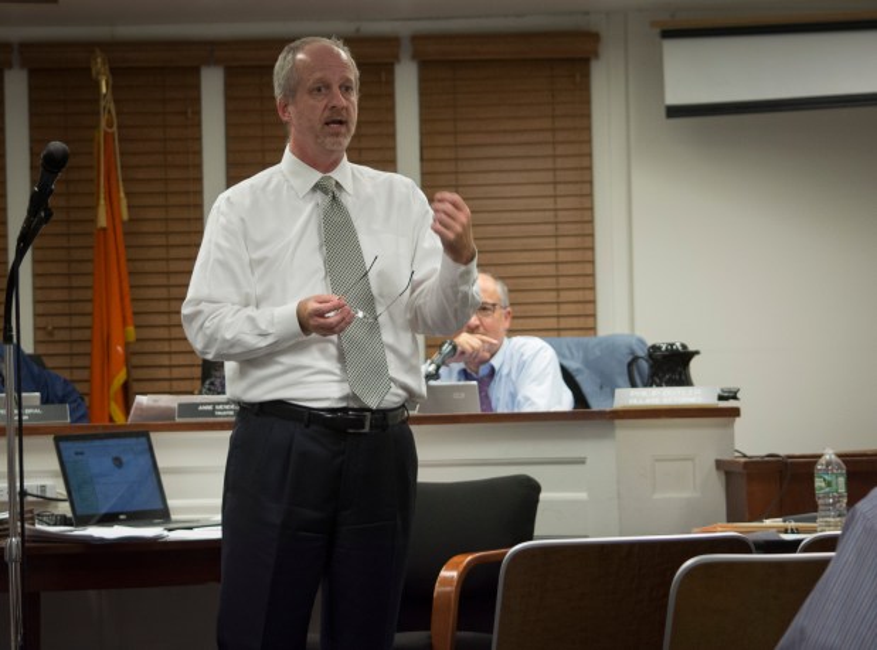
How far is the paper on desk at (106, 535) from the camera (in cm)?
505.9
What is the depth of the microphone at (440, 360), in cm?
737.0
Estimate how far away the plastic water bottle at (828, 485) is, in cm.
652.8
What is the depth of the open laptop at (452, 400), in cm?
703.6
